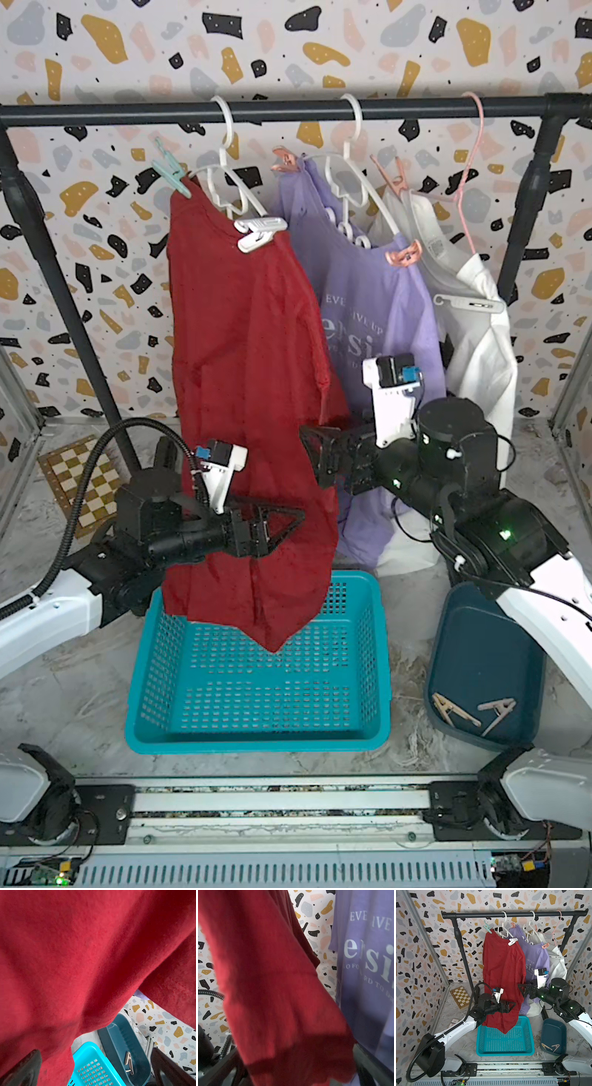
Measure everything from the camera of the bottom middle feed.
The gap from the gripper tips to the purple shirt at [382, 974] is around 14.6 centimeters.
